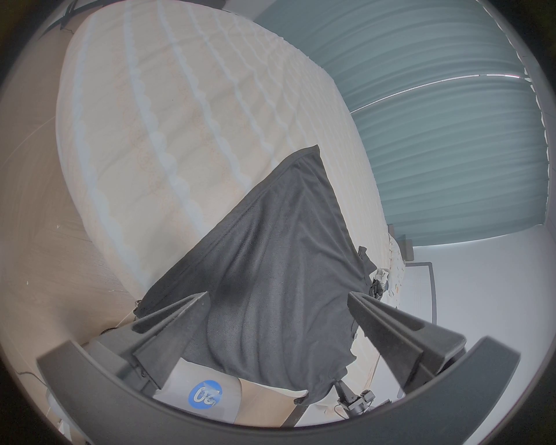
- closer one (the point at (333, 119), the point at (212, 280)): the point at (212, 280)
- closer one (the point at (301, 325), the point at (222, 308)): the point at (222, 308)
- closer one (the point at (269, 263), the point at (276, 140)): the point at (269, 263)
- 3D dist the point at (222, 308) to the point at (276, 140): 27.3 cm
- the point at (284, 146) z-depth: 26.6 cm
- true distance the point at (301, 325) to the point at (284, 146): 33.2 cm
- distance between the point at (212, 280) and the point at (269, 263): 8.1 cm
